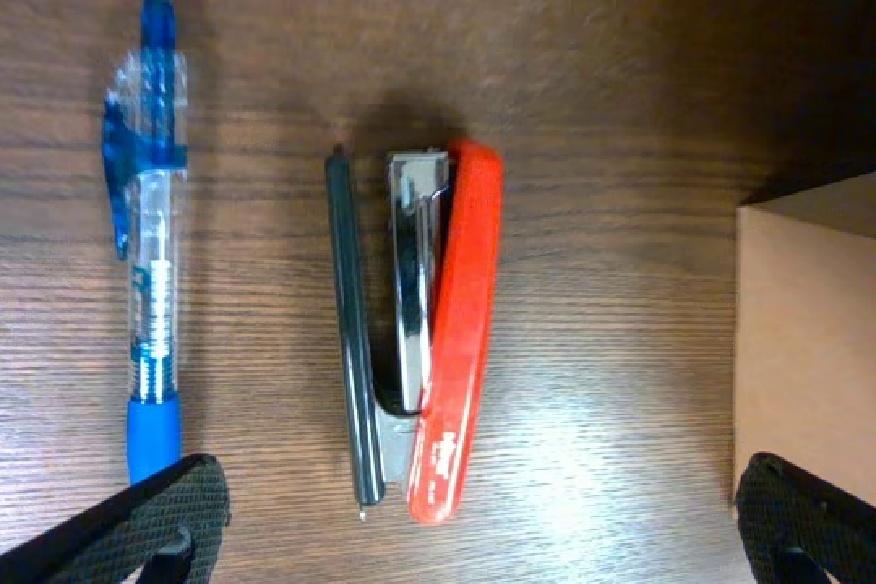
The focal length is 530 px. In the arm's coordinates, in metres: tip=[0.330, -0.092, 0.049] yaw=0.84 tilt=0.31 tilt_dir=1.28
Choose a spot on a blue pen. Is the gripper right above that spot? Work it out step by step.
Blue pen: pixel (146, 103)
Going straight down, the gripper lands at: (438, 374)
Offset right in the image: about -0.059 m
Offset up in the image: about 0.066 m
Image right, in the arm's axes = (cos(yaw), sin(yaw)) = (cos(0.84), sin(0.84)) = (0.667, 0.745)
Image up, in the arm's axes = (-sin(yaw), cos(yaw)) = (-0.745, 0.667)
Move = offset right * image right + offset up * image up = -0.059 * (0.667, 0.745) + 0.066 * (-0.745, 0.667) = (-0.089, 0.000) m
Target = tip + move = (0.330, -0.092) + (-0.089, 0.000) = (0.241, -0.092) m
Distance to move = sqrt((-0.089)^2 + 0.000^2) = 0.089 m
Lined up (within 0.02 m)? 0.089 >= 0.02, so no
